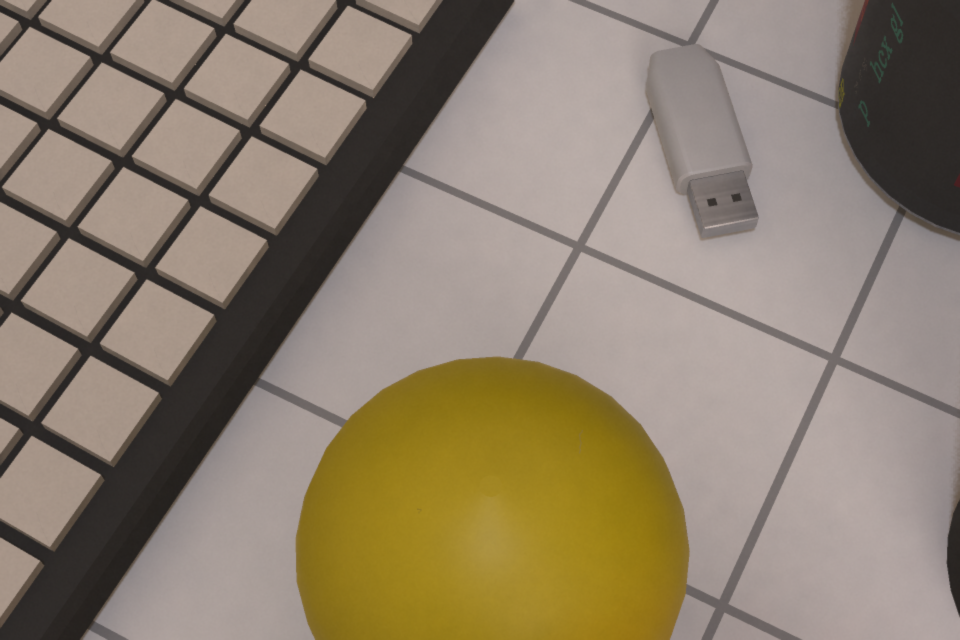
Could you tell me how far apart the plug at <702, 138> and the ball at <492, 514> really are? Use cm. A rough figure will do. 13 cm
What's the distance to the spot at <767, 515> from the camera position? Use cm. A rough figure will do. 30 cm
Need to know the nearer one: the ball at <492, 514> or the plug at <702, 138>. the ball
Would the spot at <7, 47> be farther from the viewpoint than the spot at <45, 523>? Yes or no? yes
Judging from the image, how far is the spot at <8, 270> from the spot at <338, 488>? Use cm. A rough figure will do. 10 cm
